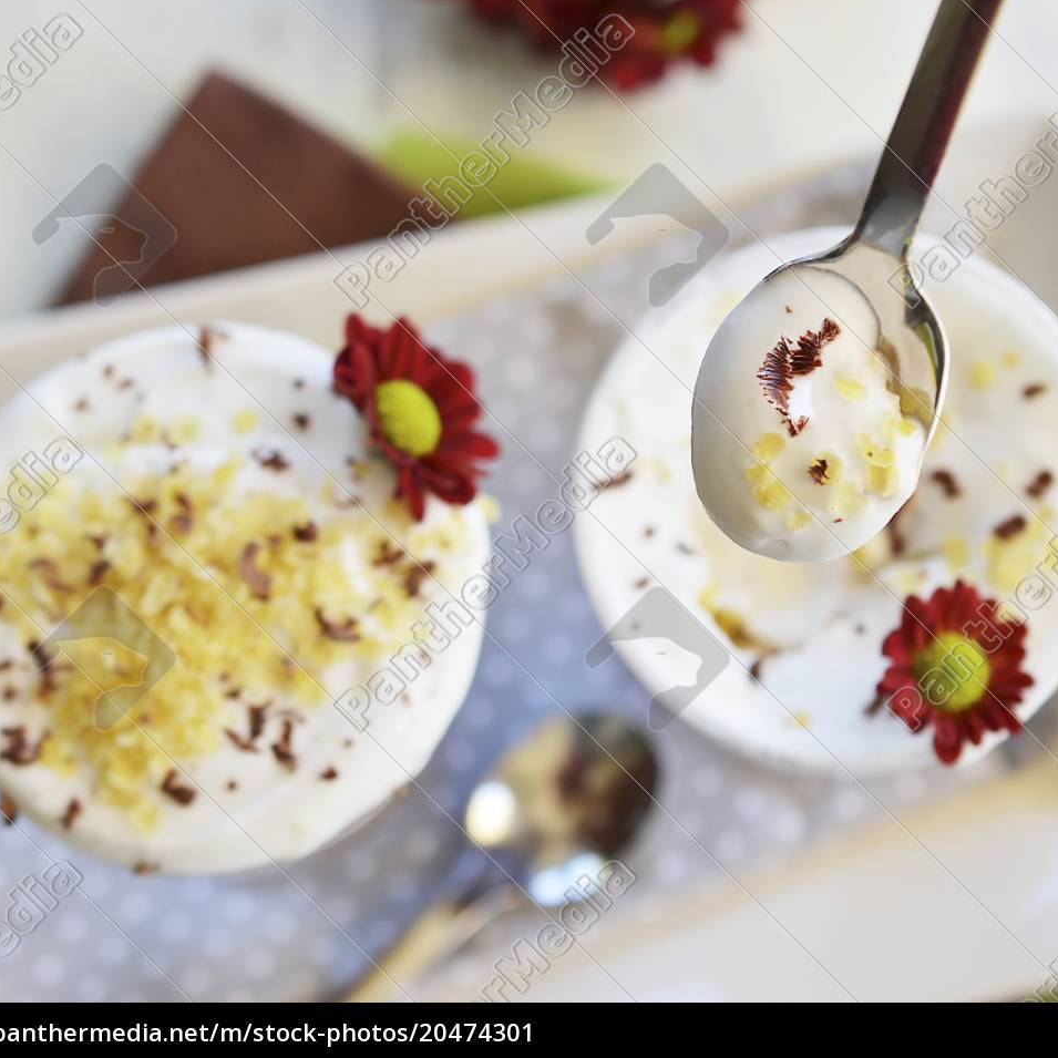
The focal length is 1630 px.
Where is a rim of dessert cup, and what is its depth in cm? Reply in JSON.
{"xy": [1051, 658], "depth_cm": 22.1}
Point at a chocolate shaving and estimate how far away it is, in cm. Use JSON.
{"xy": [791, 368], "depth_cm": 18.8}
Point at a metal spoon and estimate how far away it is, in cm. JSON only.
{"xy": [534, 836], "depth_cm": 24.4}
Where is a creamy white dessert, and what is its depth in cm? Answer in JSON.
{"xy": [943, 533], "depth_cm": 23.2}
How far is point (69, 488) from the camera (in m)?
0.21
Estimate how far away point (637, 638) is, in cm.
22.4
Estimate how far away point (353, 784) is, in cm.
20.7
